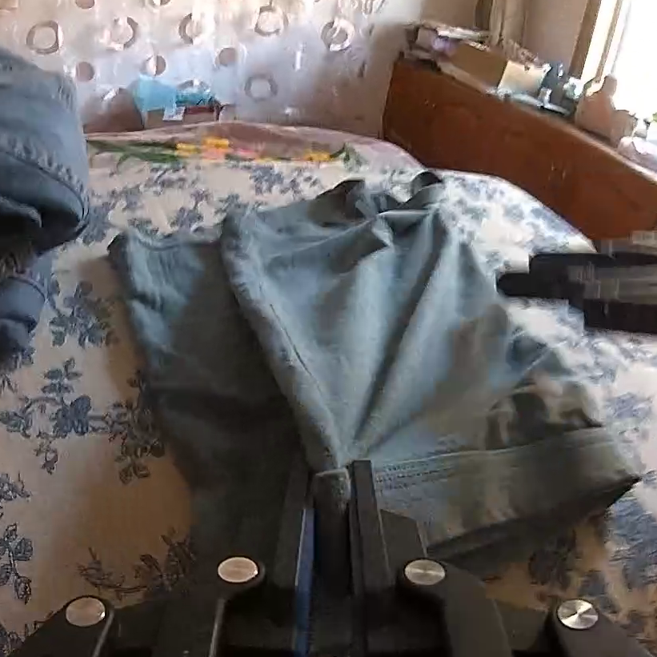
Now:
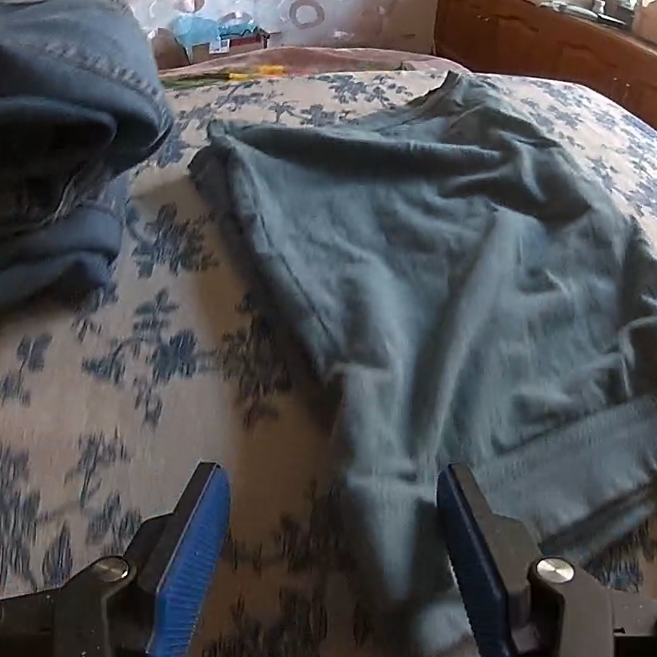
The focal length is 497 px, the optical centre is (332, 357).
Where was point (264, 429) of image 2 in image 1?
[137, 483]
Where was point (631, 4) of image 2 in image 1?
[576, 93]
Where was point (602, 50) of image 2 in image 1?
[542, 139]
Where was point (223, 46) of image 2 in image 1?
[177, 114]
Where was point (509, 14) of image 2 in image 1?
[455, 100]
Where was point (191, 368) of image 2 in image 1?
[85, 428]
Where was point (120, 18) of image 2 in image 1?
[64, 111]
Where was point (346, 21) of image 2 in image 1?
[298, 98]
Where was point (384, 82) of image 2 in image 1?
[302, 174]
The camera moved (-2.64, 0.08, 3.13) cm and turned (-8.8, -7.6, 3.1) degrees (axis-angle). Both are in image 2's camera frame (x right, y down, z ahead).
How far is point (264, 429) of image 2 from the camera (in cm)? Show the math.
Match in image 1: (137, 483)
Lens distortion: too large to triangulate
Depth ≈ 15.6 cm
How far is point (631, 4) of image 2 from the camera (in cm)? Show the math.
Match in image 1: (576, 93)
Lens distortion: too large to triangulate
Depth ≈ 127.3 cm
